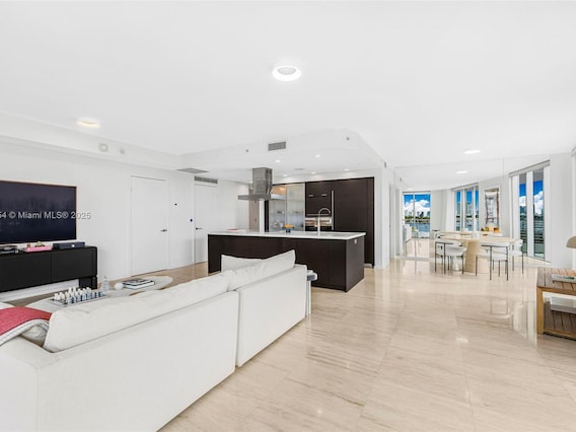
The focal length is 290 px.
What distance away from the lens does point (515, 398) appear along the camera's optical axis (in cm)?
205

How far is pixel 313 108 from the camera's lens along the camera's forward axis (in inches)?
138

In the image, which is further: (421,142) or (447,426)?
(421,142)

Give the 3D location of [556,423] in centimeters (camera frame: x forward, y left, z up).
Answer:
(180, -165, -128)

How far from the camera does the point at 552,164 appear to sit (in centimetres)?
598

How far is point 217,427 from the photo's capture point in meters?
1.74

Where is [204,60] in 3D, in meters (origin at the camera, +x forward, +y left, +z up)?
(2.44, 0.71, 1.32)

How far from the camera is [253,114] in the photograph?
12.2 feet

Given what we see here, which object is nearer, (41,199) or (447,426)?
(447,426)

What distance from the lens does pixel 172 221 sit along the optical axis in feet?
22.2

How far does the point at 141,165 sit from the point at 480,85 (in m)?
5.88

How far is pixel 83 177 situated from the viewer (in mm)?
5116

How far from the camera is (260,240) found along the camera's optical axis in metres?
5.89

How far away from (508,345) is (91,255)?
5.84 meters

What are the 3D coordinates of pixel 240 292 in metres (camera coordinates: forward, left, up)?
(2.38, 0.39, -0.63)

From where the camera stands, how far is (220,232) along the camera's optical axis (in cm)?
651

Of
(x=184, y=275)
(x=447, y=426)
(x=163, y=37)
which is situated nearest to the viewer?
(x=447, y=426)

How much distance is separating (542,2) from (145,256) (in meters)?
6.69

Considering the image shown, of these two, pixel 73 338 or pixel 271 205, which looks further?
pixel 271 205

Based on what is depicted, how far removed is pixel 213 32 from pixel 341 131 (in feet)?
8.60

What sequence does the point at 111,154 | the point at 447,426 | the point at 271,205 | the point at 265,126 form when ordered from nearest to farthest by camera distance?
the point at 447,426 < the point at 265,126 < the point at 111,154 < the point at 271,205

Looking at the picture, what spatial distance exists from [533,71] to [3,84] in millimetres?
5118

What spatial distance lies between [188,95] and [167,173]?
3803mm
